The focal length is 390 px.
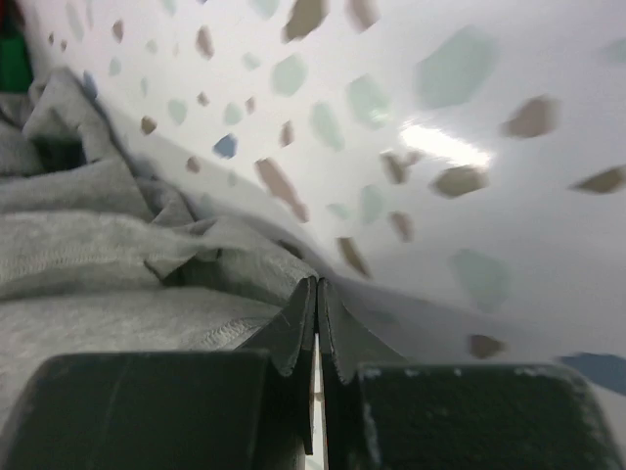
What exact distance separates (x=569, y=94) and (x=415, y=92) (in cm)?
3.6

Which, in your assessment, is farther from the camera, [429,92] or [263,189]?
[263,189]

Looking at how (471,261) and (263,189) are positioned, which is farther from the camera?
(263,189)

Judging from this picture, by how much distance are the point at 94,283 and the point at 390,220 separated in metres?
0.131

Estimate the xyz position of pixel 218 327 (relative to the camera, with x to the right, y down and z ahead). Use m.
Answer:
(-0.040, 0.033, 0.149)

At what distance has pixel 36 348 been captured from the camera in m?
0.144

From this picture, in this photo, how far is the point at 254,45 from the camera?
13.2 cm

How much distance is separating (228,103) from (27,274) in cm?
10.8

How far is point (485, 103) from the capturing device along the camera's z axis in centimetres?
9.3

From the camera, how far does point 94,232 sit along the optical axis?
0.165 metres

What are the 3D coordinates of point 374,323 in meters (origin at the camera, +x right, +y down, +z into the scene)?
(0.020, 0.031, 0.143)

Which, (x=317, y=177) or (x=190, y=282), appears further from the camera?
(x=190, y=282)

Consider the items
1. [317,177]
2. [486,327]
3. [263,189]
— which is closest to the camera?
[486,327]

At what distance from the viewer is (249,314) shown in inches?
6.08

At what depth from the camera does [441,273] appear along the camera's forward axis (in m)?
0.117

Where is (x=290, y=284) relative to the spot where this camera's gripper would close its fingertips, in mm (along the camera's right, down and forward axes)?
(-10, -1, 2)

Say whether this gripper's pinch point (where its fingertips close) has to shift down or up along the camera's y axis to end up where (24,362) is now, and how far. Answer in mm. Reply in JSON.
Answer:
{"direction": "down", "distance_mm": 28}

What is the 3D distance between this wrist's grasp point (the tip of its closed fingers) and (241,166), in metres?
0.059

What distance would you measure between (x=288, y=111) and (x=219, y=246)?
0.062m

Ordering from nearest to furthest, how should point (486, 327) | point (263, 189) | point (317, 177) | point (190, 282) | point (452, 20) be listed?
point (452, 20), point (486, 327), point (317, 177), point (263, 189), point (190, 282)

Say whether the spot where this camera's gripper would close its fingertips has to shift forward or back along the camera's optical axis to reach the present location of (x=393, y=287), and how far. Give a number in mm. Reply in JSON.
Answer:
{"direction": "back", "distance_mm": 19}

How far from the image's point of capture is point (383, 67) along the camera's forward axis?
0.347 ft

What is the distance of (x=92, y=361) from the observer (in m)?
0.033

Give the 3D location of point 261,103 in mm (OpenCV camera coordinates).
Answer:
(-22, -50, 139)

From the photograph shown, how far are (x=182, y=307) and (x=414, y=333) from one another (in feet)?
0.302

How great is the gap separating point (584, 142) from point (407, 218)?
0.161ft

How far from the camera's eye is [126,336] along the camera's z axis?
14.7 centimetres
